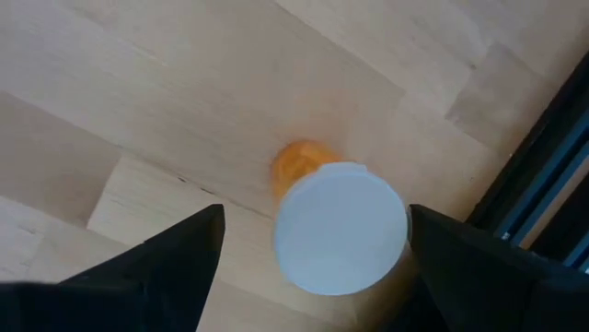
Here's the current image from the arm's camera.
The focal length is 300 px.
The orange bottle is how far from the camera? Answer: ~96 mm
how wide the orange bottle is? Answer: ~42 mm
